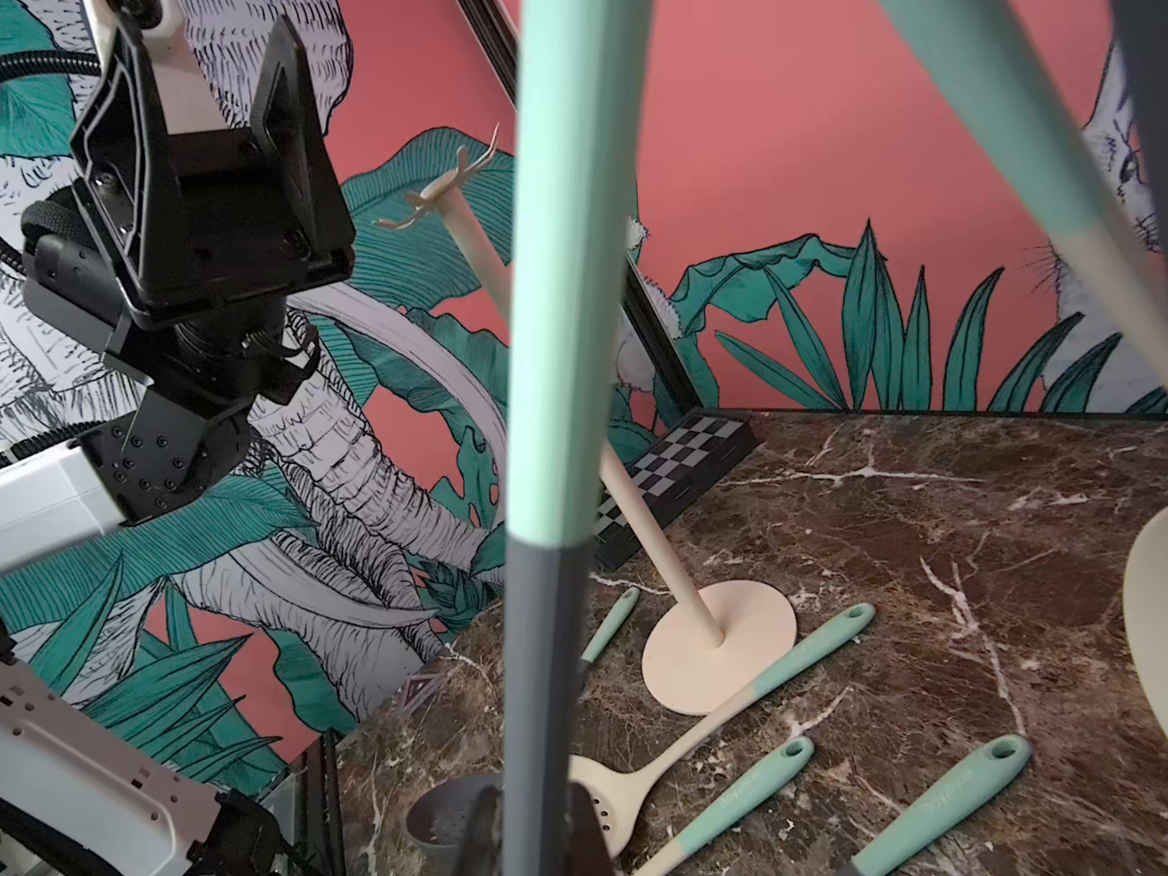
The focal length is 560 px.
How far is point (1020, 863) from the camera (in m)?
0.275
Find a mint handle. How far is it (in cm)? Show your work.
Position in the image: (996, 761)
Edges: (860, 872), (1026, 739)
Span in the image = √((1026 − 860)² + (872 − 739)²) = 213 px
True span ≈ 11.2 cm
Depth = focal length × true span ÷ span in the image = 560 × 11.2 ÷ 213 = 29.4 cm
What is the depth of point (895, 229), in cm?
51.9
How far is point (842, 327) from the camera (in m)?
0.628
